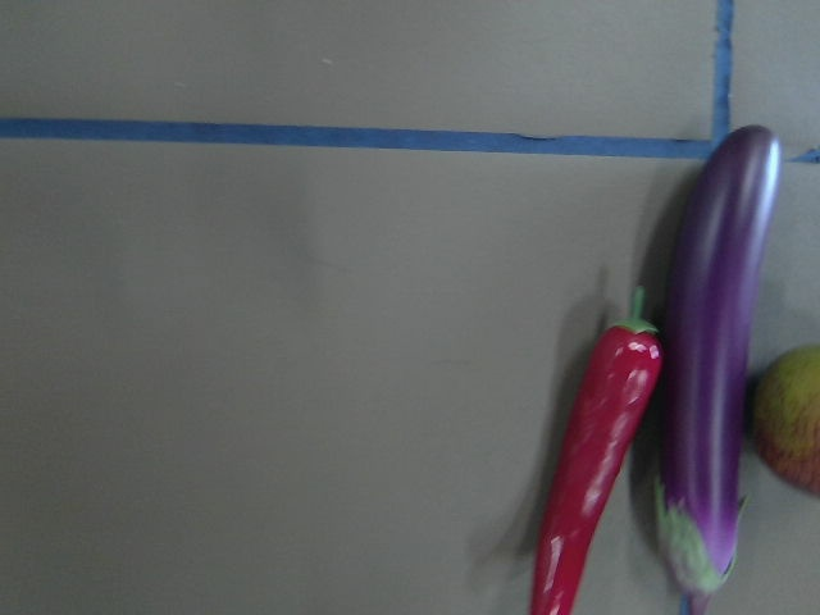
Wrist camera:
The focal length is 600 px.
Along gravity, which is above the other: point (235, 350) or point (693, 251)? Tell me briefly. Point (693, 251) is higher.
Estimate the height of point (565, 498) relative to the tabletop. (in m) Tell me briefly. It's 0.018 m up.
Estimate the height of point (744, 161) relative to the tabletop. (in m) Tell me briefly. It's 0.029 m up.
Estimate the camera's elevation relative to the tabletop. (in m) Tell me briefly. The camera is at 0.285 m.
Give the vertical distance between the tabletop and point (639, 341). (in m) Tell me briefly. It's 0.026 m up.
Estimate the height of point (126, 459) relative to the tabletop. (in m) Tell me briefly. It's 0.000 m up.
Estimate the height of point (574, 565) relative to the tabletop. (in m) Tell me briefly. It's 0.017 m up.
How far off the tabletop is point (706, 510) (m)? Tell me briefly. It's 0.030 m up.
